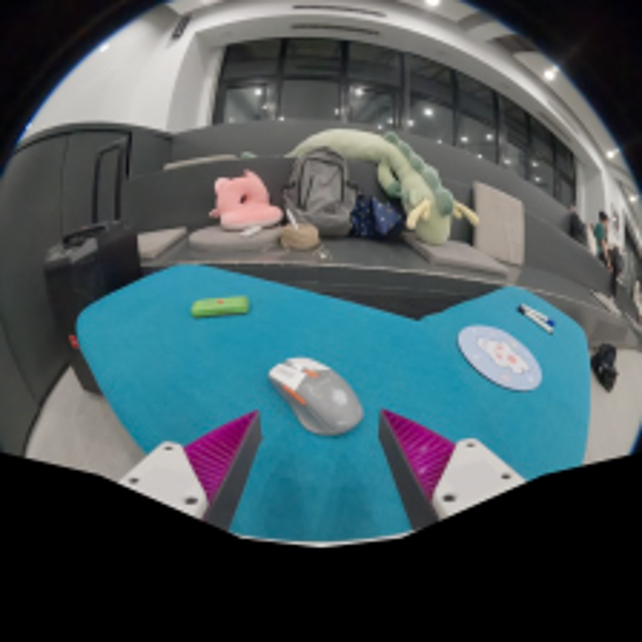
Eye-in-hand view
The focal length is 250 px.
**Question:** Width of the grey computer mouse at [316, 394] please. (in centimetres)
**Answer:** 6.0

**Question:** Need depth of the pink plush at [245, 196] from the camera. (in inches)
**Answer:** 42.2

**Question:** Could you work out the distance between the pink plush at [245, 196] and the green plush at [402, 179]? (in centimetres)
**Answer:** 76.5

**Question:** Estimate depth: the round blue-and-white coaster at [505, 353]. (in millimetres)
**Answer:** 376

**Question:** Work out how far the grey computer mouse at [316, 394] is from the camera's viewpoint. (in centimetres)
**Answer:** 25.7

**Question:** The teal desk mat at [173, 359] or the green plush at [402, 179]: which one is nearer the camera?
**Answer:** teal desk mat

